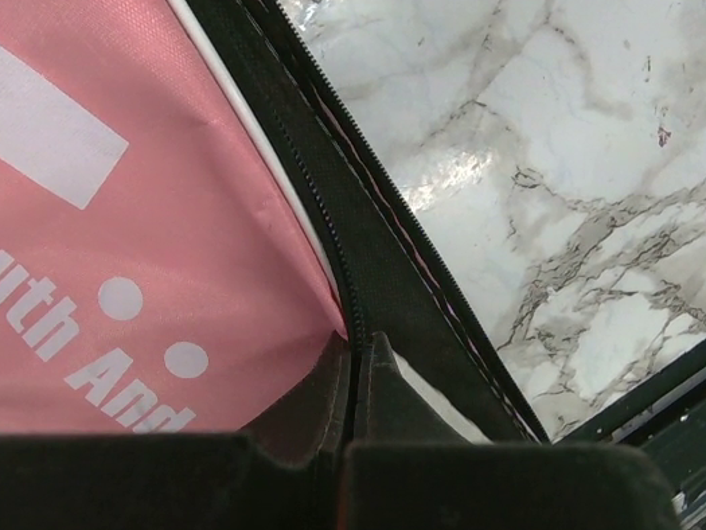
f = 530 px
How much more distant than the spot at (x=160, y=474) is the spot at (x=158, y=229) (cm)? ~12.1 cm.
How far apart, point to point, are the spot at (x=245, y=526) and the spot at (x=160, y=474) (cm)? ~1.1 cm.
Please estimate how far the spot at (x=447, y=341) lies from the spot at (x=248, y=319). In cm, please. ~8.6 cm.
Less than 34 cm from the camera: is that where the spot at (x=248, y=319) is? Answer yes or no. Yes.
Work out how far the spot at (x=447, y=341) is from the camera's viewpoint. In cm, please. ~20.9 cm.
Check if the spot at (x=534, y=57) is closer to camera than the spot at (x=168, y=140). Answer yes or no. No.
